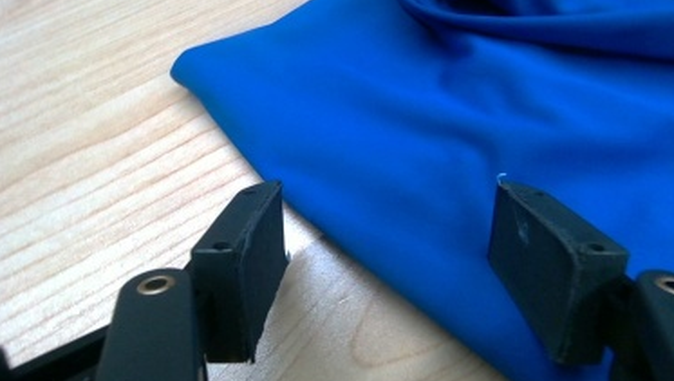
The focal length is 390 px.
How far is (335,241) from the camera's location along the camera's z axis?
0.342 ft

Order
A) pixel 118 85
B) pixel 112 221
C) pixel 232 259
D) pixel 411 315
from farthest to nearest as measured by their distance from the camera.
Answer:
1. pixel 118 85
2. pixel 112 221
3. pixel 411 315
4. pixel 232 259

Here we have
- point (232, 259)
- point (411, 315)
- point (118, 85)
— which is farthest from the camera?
point (118, 85)

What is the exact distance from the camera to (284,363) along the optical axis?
3.86 inches

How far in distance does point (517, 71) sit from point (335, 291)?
0.090 metres

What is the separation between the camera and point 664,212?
0.094m

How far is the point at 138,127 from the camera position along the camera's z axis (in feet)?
0.467

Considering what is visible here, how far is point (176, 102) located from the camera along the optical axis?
0.486ft

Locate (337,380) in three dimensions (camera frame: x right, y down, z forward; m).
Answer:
(0.000, 0.046, 0.095)

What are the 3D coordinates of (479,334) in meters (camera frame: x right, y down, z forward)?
(0.031, 0.032, 0.085)

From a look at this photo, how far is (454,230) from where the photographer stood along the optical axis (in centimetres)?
9.6

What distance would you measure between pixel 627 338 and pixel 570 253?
1.5 cm

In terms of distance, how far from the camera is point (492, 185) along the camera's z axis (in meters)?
0.101

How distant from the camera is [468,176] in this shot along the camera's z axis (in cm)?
10.3

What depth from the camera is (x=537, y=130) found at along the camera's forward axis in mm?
107

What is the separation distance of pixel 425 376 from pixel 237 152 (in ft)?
0.280

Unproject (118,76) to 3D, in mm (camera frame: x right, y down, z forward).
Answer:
(-87, -45, 158)

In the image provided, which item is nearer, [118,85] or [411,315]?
[411,315]

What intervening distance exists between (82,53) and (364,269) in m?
0.153

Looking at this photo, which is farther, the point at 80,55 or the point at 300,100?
the point at 80,55

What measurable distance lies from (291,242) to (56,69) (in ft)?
0.427

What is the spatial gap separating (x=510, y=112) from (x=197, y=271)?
9.8 cm

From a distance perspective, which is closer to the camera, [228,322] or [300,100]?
[228,322]
